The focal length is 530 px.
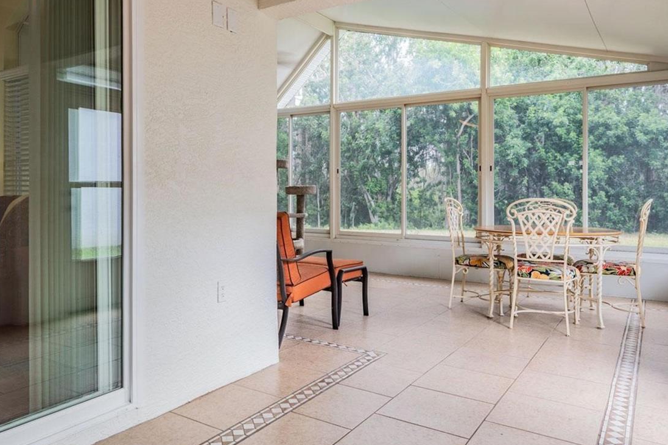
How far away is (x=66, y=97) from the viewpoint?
2060mm

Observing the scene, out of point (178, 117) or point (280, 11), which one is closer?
point (178, 117)

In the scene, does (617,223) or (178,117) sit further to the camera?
(617,223)

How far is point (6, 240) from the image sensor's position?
187 cm

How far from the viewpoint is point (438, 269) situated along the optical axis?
21.2ft

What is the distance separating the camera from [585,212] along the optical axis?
5708mm

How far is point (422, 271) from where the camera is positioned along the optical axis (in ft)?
21.6

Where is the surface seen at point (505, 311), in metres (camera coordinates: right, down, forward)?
(1.54, 0.80, 4.99)

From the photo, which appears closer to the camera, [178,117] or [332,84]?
[178,117]

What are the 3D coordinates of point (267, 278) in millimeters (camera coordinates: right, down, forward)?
(-413, 341, 3236)

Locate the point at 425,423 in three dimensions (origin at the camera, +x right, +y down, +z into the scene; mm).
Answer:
(414, 919, 2512)

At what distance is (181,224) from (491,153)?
177 inches

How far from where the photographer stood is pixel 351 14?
6.33 metres

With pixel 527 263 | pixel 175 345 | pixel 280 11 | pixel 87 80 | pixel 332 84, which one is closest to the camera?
pixel 87 80

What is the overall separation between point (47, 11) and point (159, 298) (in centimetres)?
133

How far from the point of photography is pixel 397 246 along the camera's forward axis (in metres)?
6.75

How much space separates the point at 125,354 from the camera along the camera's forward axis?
2.34 meters

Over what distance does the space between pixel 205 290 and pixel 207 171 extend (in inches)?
24.5

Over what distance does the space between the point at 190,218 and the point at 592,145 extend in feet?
15.2

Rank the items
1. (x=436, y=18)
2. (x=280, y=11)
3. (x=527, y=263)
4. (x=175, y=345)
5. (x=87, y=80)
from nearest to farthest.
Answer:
1. (x=87, y=80)
2. (x=175, y=345)
3. (x=280, y=11)
4. (x=527, y=263)
5. (x=436, y=18)

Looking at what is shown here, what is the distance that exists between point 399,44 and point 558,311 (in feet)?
12.6

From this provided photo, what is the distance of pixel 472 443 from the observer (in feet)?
7.66

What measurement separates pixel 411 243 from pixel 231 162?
13.8 ft
